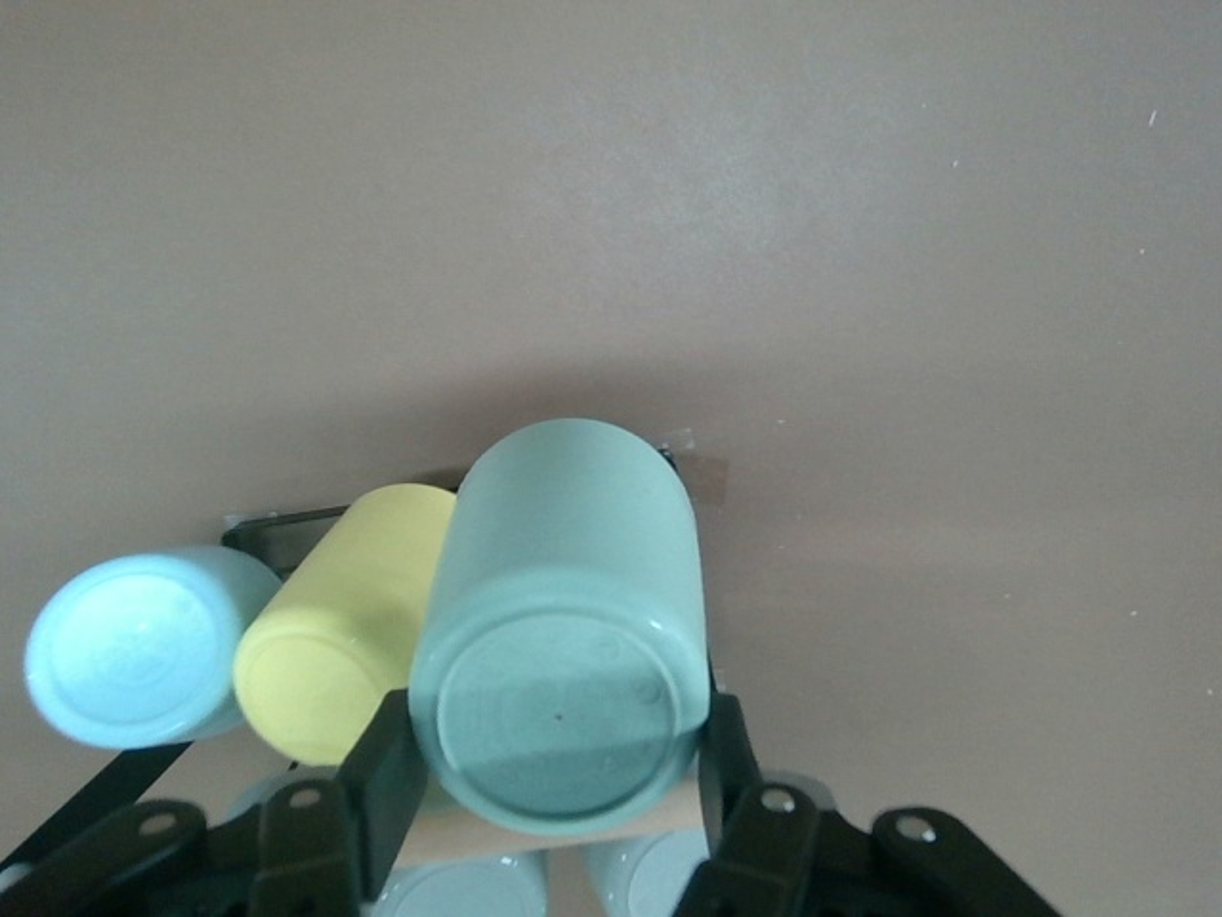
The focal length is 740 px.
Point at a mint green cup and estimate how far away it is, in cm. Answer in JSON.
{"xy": [558, 692], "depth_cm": 13.6}
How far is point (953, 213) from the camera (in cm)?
33.4
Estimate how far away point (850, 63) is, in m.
0.319
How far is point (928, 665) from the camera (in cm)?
38.7
